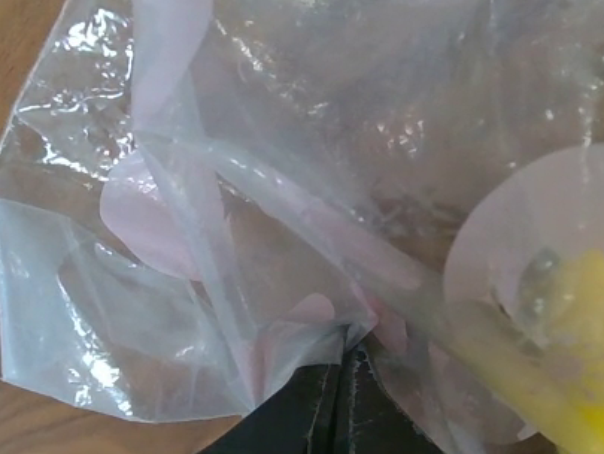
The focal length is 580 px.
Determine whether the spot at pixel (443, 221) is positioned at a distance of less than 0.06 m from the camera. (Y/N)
N
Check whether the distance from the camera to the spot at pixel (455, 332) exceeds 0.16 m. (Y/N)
N
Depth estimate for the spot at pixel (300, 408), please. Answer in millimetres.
95 mm
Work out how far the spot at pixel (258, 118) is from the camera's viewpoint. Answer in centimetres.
12 cm
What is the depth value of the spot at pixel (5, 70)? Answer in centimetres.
14 cm
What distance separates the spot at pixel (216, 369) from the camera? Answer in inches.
6 in
